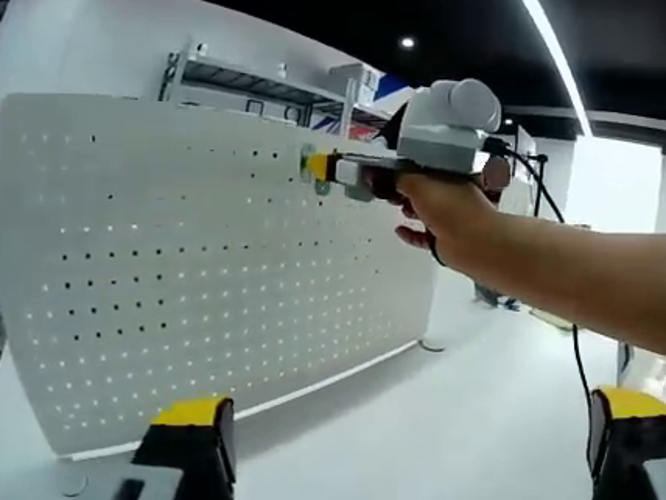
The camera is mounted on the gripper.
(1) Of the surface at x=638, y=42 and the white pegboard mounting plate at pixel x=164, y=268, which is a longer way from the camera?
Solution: surface at x=638, y=42
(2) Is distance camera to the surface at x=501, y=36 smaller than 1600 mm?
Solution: no
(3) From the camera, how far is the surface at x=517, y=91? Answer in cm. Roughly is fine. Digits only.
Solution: 407
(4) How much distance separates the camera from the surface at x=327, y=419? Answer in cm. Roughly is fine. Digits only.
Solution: 41
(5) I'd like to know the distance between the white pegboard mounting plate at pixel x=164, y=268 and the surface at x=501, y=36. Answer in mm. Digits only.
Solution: 3880
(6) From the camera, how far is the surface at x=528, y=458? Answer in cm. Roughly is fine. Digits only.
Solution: 31
